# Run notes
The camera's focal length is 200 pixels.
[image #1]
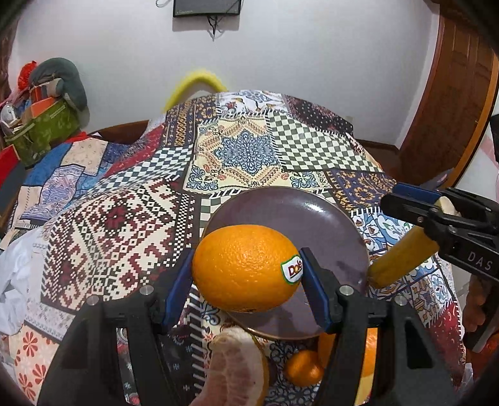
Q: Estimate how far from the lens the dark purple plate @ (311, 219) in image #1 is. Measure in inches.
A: 10 inches
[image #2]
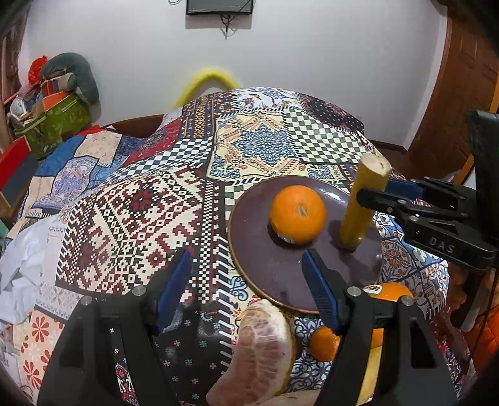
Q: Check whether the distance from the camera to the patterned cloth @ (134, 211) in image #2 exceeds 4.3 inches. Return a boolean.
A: true
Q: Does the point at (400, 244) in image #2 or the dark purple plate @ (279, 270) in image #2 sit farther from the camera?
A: the point at (400, 244) in image #2
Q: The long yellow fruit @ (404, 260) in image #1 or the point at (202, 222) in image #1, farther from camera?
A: the point at (202, 222) in image #1
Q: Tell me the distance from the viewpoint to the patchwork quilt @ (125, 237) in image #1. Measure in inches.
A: 8 inches
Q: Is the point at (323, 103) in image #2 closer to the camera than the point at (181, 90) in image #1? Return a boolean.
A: true
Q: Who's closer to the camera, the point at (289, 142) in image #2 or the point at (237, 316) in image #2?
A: the point at (237, 316) in image #2
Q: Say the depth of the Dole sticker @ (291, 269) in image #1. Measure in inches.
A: 3 inches
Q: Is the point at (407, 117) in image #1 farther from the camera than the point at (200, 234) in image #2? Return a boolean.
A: true
